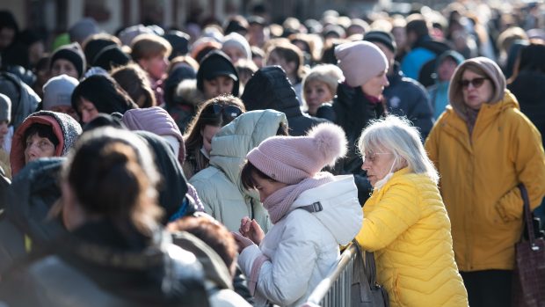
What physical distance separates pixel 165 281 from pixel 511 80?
46.4 ft

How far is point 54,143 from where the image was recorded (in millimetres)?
11820

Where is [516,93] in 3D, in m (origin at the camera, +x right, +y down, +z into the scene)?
(1.93, -0.47, 19.80)

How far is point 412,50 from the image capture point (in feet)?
92.3

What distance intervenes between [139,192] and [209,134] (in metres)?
6.96

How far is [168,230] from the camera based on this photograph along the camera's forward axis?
7840mm

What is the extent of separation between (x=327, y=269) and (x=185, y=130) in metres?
5.16

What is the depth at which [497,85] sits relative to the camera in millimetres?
15992

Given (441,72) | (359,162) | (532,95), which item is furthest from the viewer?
(441,72)

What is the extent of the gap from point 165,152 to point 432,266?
3.33m

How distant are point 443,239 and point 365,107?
4201 millimetres

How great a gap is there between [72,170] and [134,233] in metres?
0.26

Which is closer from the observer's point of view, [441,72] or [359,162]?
[359,162]

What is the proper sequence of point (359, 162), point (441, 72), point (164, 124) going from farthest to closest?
1. point (441, 72)
2. point (359, 162)
3. point (164, 124)

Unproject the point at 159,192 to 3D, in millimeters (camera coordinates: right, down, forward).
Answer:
(-397, 136, 8789)

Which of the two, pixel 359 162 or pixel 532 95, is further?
pixel 532 95

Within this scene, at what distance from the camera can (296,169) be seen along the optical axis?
10.8 m

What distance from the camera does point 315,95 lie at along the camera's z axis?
59.6 feet

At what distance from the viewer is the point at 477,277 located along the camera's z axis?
16.1 meters

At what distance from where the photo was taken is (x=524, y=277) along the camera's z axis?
15.5m

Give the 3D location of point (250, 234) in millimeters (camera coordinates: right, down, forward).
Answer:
(-96, 360, 11117)

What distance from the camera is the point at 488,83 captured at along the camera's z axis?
16109 millimetres

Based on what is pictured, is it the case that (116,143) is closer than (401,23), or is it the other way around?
(116,143)
